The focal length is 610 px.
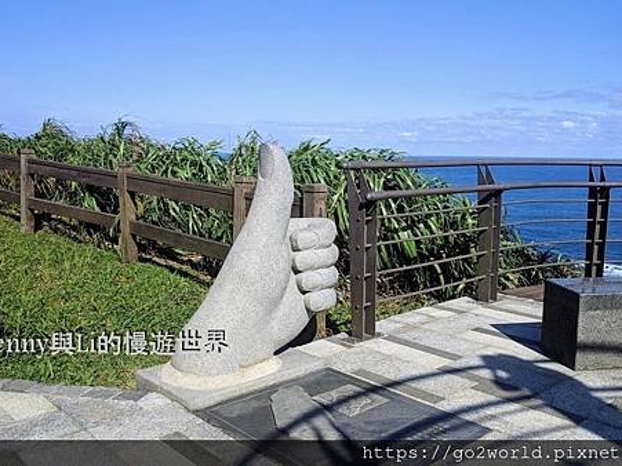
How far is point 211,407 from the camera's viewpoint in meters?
2.83

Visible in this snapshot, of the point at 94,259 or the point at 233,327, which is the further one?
the point at 94,259

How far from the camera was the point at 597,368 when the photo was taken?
10.8ft

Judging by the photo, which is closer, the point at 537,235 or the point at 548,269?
the point at 548,269

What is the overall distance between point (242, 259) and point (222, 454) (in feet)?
3.38

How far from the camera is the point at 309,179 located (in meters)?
5.91

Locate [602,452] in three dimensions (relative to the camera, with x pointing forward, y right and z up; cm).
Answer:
(236, 114, -86)

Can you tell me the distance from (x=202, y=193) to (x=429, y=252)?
225 cm

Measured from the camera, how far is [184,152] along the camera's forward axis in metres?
7.14

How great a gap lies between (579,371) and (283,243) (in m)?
1.75

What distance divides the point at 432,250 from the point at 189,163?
2.94 m

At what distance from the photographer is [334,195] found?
5.79 meters

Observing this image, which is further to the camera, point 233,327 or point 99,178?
point 99,178

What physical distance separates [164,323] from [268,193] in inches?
72.6

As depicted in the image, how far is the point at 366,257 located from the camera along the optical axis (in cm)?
382

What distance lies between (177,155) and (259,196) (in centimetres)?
424

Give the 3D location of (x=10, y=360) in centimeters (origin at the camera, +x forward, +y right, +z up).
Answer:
(367, -178, -75)

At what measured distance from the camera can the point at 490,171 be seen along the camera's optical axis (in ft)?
15.2

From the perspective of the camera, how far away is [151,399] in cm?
291

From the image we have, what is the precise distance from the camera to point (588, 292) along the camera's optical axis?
127 inches

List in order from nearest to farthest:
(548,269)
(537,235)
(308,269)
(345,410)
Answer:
(345,410) < (308,269) < (548,269) < (537,235)

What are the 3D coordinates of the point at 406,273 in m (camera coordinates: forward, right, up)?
(5.99, 0.94, -0.40)

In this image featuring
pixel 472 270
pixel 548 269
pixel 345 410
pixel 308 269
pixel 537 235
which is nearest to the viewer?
pixel 345 410
